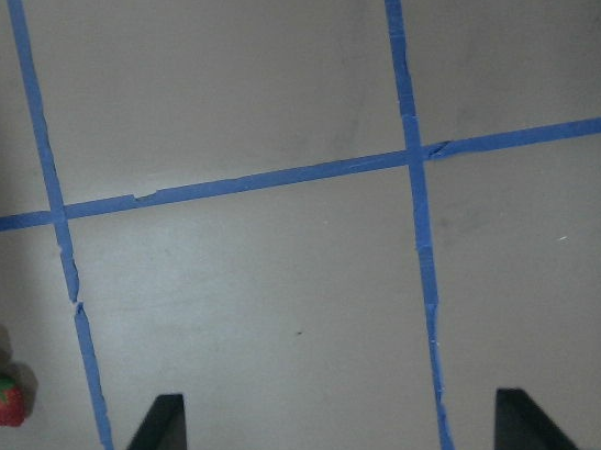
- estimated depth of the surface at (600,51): 32.3 centimeters
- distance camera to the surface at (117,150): 34.2 centimeters
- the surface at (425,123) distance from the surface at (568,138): 9.3 centimeters
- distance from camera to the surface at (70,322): 36.1 centimeters
